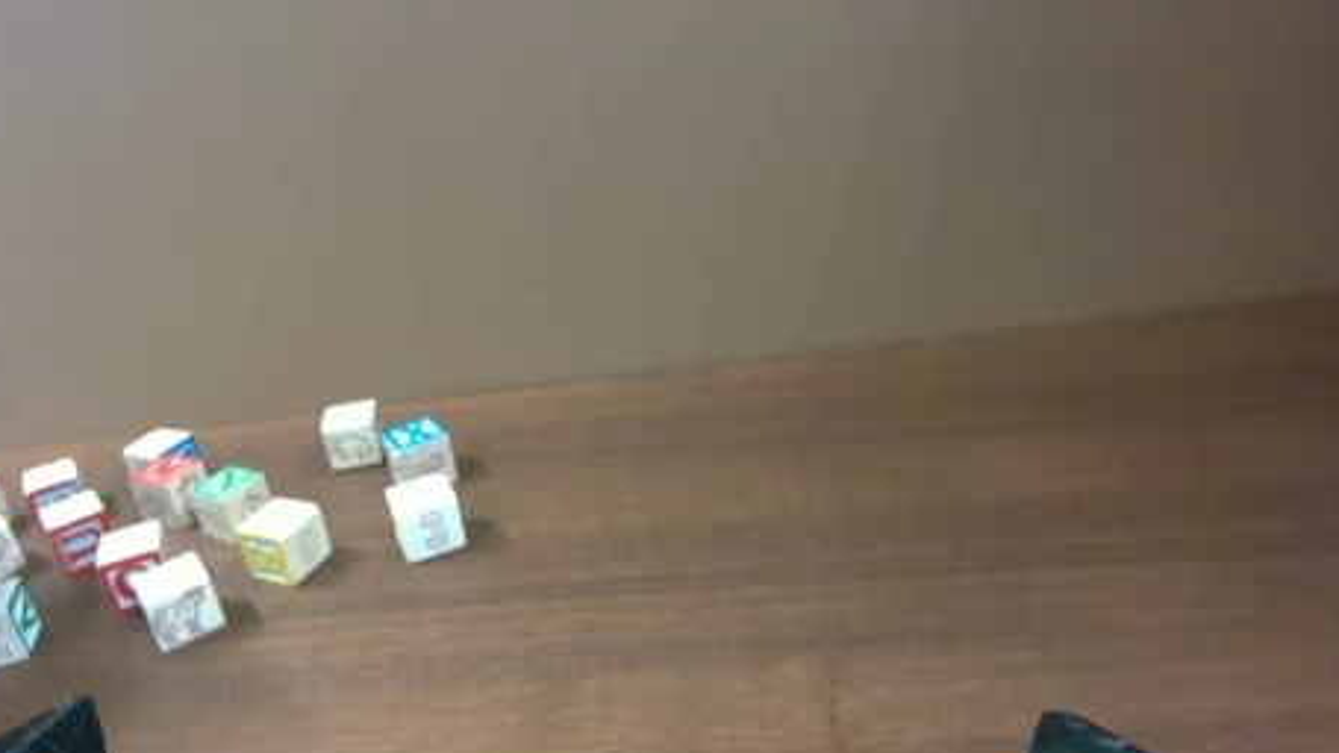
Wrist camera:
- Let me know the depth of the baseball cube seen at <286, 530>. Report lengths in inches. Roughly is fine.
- 18in.
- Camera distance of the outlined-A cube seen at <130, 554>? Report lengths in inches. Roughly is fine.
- 18in.
